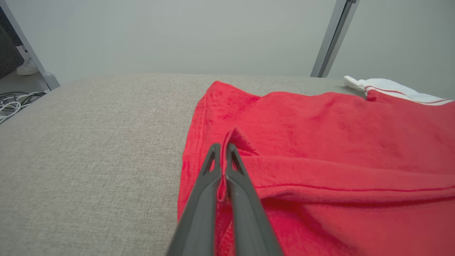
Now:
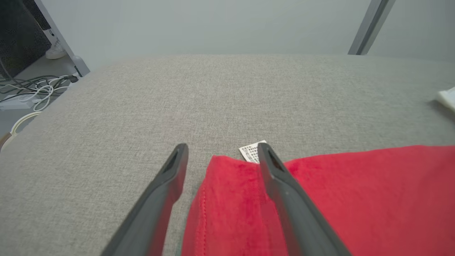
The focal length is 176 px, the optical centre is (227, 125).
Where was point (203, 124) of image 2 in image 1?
[159, 136]
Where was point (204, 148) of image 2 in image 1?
[156, 158]
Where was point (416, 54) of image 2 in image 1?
[370, 77]
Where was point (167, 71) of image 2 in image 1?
[134, 88]
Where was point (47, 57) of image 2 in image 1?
[18, 72]
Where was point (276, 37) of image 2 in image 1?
[246, 61]
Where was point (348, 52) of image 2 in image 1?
[310, 75]
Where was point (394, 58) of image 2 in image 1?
[340, 79]
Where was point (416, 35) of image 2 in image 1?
[368, 60]
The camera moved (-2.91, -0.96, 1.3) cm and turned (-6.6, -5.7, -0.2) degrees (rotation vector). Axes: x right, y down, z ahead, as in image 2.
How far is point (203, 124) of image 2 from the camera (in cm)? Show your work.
Match in image 1: (159, 136)
Lens distortion: small
Without the rotation = (159, 136) rotated by (6.6, 5.7, 0.2) degrees = (178, 115)
Shift in x = 178 − 203 = -25 px
Pixels from centre = 178 − 227 = -49 px
Depth = (focal length × move right − pixels from centre × move ahead) / shift = (176 × (-2.91) − (-49) × 1.3) / (-25) = (-512.16 − (-63.7)) / (-25) = -448.46 / (-25) = 17.9 cm
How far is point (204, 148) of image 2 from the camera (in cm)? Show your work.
Match in image 1: (156, 158)
Lens distortion: small
Without the rotation = (156, 158) rotated by (6.6, 5.7, 0.2) degrees = (176, 136)
Shift in x = 176 − 204 = -28 px
Pixels from centre = 176 − 227 = -51 px
Depth = (focal length × move right − pixels from centre × move ahead) / shift = (176 × (-2.91) − (-51) × 1.3) / (-28) = (-512.16 − (-66.3)) / (-28) = -445.86 / (-28) = 15.9 cm
